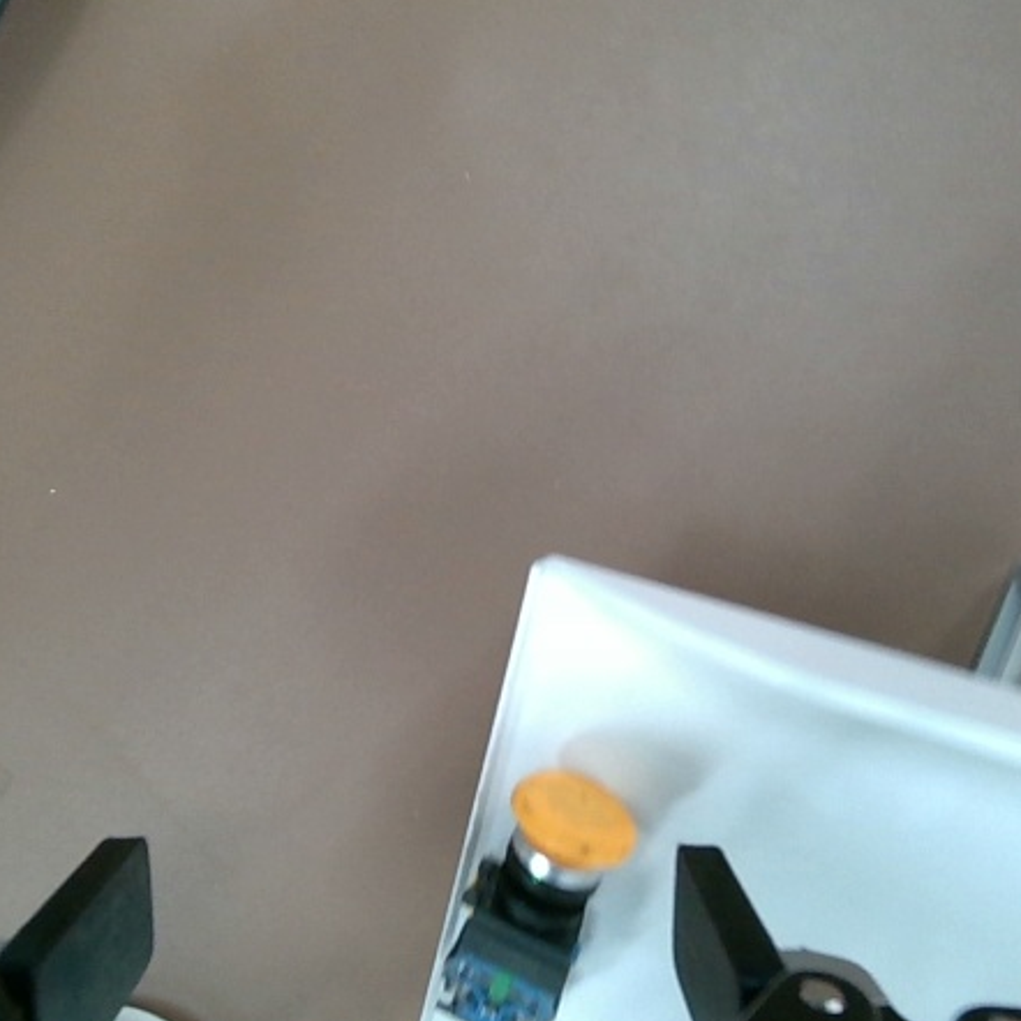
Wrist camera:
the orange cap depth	261 millimetres
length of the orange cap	38 millimetres
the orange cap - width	27 millimetres
